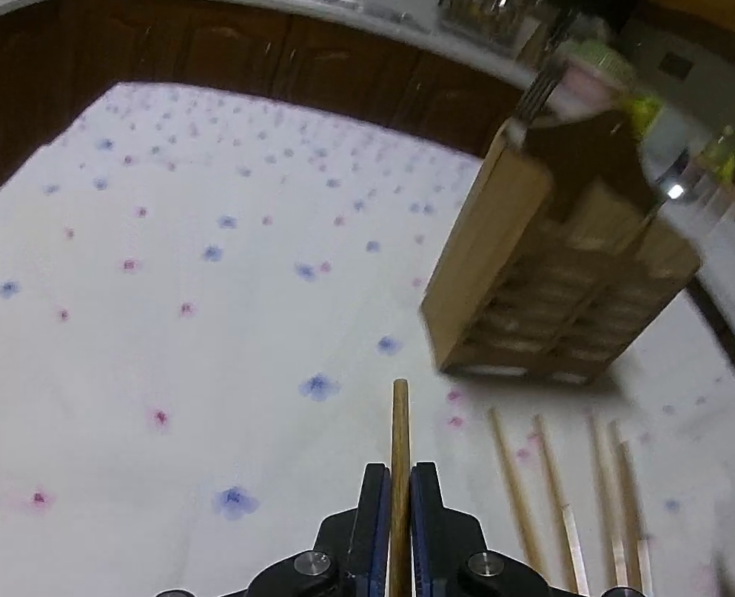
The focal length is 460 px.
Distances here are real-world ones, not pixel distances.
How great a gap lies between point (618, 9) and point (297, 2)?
1453mm

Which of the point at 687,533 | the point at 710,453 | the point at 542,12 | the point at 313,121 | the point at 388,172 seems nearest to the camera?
the point at 687,533

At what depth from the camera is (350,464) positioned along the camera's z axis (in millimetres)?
214

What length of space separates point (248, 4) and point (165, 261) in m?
1.053

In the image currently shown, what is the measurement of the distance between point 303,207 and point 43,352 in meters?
0.229

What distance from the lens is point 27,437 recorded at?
0.163m

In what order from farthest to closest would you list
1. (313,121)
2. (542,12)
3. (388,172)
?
(542,12) → (313,121) → (388,172)

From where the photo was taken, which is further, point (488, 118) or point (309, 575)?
point (488, 118)

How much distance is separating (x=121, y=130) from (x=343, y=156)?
229 mm

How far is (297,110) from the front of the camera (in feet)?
1.719

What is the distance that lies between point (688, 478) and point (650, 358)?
0.134 m

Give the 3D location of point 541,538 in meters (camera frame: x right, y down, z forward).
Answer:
(0.094, 0.128, 0.210)

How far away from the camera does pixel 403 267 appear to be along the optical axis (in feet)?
1.139

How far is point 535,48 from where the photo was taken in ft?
4.664

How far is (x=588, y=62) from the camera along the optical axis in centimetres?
138.9

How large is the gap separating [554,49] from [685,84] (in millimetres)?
495

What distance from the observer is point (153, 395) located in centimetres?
20.5

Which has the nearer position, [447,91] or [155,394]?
[155,394]

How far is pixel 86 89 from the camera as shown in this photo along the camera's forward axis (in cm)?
107.3

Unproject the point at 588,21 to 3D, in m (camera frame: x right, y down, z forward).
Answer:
(0.866, -1.182, 1.473)

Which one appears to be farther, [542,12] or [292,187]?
[542,12]

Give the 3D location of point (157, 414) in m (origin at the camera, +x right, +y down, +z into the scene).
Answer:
(-0.102, 0.053, 0.199)

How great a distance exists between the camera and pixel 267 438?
8.25 inches
